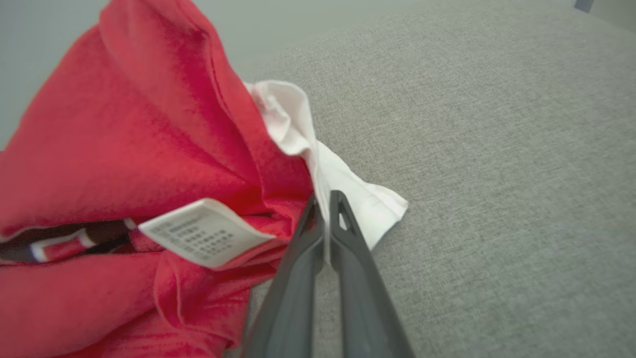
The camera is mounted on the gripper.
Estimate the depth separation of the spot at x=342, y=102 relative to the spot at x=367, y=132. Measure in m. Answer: 0.024 m
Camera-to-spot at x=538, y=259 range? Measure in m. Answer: 0.099 m
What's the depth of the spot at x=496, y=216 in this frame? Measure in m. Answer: 0.112 m
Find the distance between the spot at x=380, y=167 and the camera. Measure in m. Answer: 0.142 m
